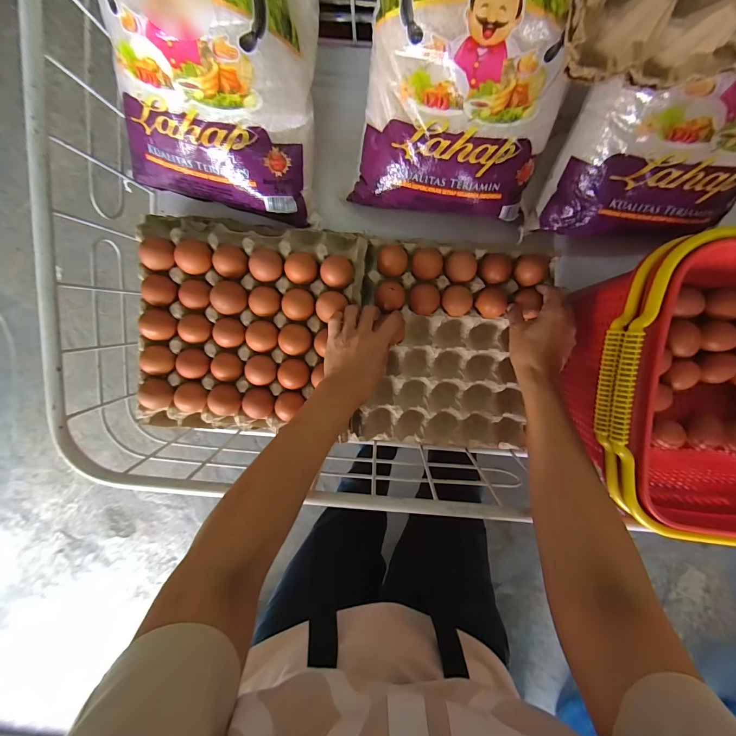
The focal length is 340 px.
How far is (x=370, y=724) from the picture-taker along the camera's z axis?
8.58 inches

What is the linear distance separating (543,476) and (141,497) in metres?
1.45

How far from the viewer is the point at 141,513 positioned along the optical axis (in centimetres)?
131.1

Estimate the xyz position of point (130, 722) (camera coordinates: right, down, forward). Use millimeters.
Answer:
(-116, 172, 167)

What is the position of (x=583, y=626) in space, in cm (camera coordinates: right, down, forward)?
(16.9, 20.3, 26.9)

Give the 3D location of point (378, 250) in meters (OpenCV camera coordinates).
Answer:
(0.014, -0.168, 0.490)

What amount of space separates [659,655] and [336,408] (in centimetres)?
32.4

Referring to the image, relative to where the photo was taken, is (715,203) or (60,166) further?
(715,203)

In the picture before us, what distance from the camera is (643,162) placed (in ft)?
1.27

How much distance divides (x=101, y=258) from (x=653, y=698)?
667 millimetres

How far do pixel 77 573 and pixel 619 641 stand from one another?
184.2 cm

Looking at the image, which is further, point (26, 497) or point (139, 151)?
point (26, 497)

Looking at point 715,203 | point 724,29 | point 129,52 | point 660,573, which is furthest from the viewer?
point 660,573

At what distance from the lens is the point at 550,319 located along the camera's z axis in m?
0.41

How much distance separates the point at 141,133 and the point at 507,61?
41.5cm

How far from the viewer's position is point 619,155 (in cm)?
39.2

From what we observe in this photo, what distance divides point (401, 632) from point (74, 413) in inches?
17.82

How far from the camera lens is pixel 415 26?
1.082 feet

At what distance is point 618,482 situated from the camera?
34.4 cm

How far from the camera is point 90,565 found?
136.1 cm

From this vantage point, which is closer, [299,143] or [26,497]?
[299,143]

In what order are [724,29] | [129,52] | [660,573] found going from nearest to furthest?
[724,29] → [129,52] → [660,573]

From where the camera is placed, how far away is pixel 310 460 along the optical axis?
0.35 meters
